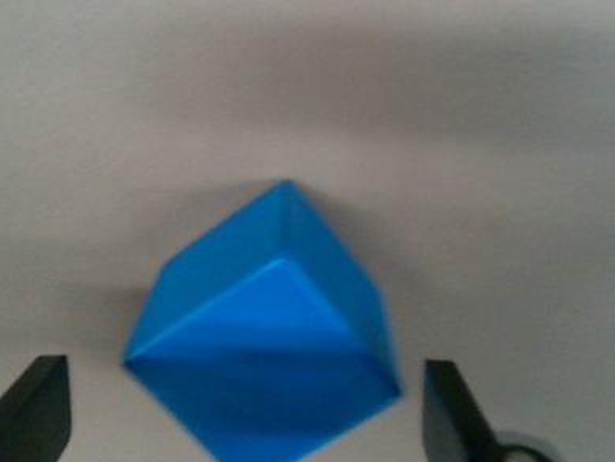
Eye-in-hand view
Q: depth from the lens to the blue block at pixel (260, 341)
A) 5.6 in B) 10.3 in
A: A) 5.6 in
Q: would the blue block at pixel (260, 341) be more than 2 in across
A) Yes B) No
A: A) Yes
